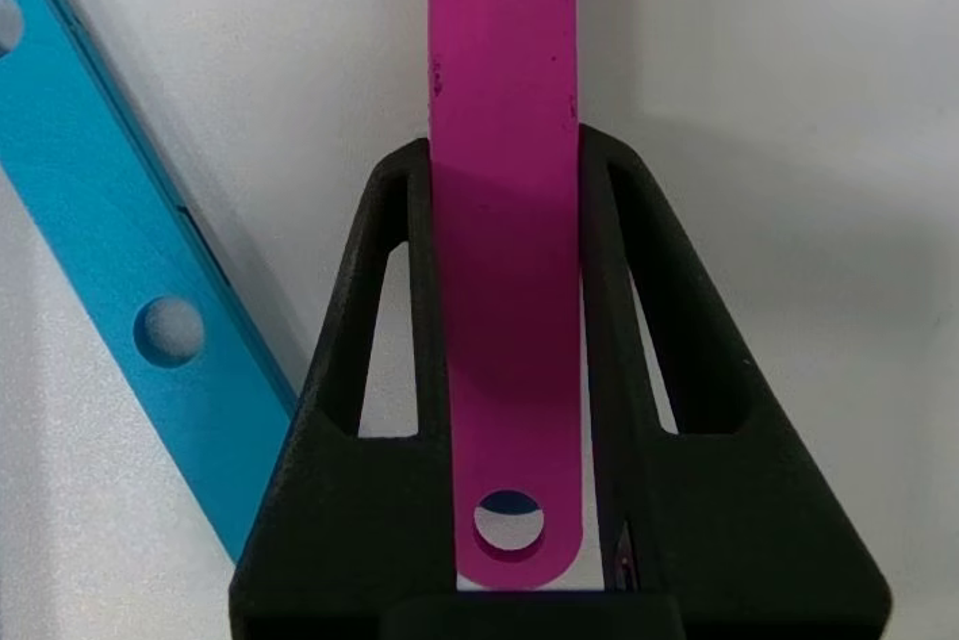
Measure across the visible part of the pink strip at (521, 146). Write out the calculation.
Actual span ≈ 1.9 cm
Opposite edges: (430, 148), (578, 145)
Span in pixels = sqrt((578 - 430)^2 + (148 - 145)^2) = 148 px
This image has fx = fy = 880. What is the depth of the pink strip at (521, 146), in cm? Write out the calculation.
Depth = focal length * actual span / span in pixels = 880 * 1.9 / 148 = 11.3 cm
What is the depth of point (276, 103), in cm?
12.9
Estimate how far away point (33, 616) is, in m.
0.130
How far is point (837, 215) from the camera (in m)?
0.126
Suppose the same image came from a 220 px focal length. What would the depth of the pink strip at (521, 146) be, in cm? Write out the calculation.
Depth = focal length * actual span / span in pixels = 220 * 1.9 / 148 = 2.8 cm
